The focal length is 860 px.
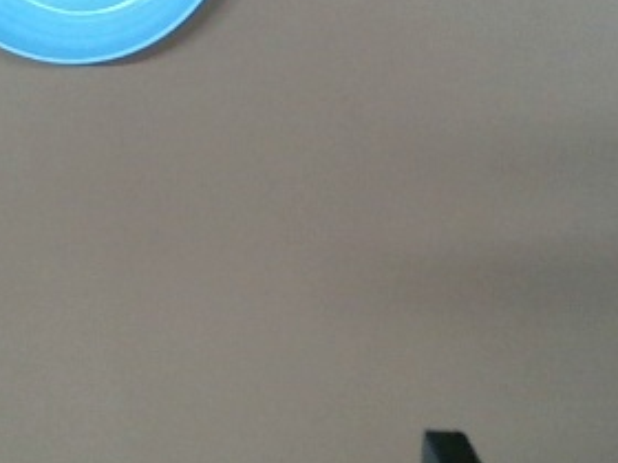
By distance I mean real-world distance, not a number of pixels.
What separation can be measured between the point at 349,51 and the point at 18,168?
22.2 centimetres

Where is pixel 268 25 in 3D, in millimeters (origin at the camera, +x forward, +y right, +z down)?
(513, -25, -127)

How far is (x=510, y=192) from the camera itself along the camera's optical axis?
55.1 cm

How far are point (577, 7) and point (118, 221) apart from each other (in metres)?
0.314

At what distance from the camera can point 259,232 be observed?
55.1 cm

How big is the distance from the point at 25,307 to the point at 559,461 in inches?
14.64

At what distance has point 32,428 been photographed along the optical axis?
58.3 cm

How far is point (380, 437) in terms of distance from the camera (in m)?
0.597

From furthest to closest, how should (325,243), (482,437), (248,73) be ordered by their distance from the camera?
(482,437)
(325,243)
(248,73)

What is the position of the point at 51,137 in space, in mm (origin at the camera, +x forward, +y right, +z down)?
(526, -163, -59)

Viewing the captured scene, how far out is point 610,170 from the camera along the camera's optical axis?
1.808ft

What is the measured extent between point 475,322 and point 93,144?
0.272 metres

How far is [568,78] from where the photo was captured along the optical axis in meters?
0.532

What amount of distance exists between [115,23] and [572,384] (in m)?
0.378

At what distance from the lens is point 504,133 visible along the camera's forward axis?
0.540 meters

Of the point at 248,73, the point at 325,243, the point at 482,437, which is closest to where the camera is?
the point at 248,73

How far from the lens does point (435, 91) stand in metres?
0.531

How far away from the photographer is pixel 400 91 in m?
0.529

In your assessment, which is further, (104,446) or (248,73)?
(104,446)

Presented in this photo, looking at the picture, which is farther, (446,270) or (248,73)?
(446,270)

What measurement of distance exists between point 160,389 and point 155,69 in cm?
21.4

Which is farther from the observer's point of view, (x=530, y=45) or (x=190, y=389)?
(x=190, y=389)

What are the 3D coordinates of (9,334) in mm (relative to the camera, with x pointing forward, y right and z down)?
(562, -199, 68)
